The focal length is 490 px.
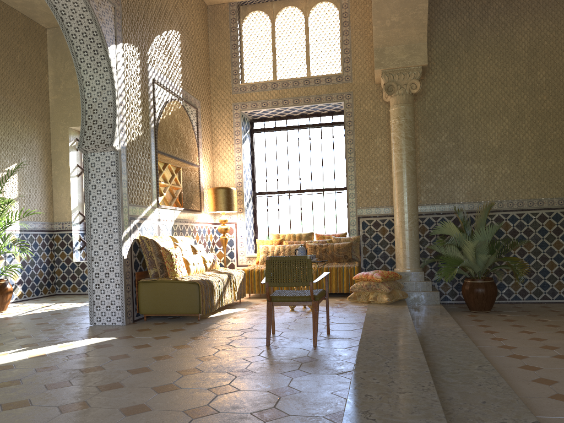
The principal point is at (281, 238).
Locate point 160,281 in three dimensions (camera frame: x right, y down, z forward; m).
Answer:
(-2.22, 0.77, 8.90)

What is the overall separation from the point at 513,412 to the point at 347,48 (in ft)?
34.9

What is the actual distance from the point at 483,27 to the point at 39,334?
12.0 metres

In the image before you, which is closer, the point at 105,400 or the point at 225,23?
the point at 105,400

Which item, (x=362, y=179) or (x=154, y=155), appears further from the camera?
(x=362, y=179)

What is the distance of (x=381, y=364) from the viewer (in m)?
5.44

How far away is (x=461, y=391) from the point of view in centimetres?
498

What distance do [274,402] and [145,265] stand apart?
19.4ft

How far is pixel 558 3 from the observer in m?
11.7

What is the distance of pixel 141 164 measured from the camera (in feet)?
31.1

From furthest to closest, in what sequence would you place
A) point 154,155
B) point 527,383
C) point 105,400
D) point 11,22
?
point 11,22 > point 154,155 > point 527,383 > point 105,400

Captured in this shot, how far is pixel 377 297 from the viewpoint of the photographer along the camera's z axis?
10228 mm

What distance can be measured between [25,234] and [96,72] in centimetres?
674

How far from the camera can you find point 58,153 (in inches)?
572

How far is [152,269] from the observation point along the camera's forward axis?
9.19m

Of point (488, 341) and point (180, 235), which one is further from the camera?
point (180, 235)

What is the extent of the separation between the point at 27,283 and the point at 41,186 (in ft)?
9.25

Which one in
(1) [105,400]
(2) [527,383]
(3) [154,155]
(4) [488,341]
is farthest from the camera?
(3) [154,155]

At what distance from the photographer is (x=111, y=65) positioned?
8476 mm

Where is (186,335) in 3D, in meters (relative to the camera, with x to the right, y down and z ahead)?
(-1.46, 1.49, 7.52)

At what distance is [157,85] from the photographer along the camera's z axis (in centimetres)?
1033

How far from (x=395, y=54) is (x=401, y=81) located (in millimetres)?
628

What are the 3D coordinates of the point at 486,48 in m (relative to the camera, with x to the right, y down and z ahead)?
(5.05, -4.72, 12.07)
